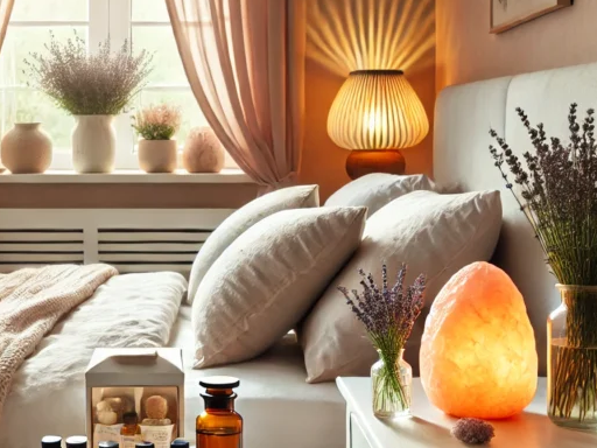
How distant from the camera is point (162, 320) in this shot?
8.42ft

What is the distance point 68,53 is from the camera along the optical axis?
4.44 metres

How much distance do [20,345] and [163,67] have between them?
2.75m

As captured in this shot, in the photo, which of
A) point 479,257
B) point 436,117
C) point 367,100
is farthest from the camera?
point 367,100

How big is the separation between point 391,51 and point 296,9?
1.49 feet

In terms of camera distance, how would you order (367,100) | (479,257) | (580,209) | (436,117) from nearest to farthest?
(580,209)
(479,257)
(436,117)
(367,100)

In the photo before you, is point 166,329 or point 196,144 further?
point 196,144

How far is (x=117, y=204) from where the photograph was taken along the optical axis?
4.61 m

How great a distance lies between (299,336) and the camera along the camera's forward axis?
2.36m

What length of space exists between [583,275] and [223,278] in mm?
974

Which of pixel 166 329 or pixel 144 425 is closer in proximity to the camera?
pixel 144 425

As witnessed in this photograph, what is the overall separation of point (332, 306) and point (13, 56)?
2971 mm

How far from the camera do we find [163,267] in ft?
14.9

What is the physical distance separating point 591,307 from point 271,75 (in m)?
3.12

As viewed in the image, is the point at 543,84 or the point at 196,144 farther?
the point at 196,144

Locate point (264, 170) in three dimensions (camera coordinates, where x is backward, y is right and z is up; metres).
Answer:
(-4.49, -0.14, 0.22)

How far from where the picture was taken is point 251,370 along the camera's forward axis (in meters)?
2.19

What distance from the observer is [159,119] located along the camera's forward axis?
448 centimetres

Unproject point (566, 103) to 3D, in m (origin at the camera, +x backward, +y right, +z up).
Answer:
(-2.09, 0.50, 0.23)

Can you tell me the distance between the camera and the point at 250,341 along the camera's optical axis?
7.38 feet

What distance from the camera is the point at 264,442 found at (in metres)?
2.02

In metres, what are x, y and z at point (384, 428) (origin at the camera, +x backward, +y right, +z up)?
(-1.53, 0.12, -0.29)

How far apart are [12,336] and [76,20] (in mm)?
2764
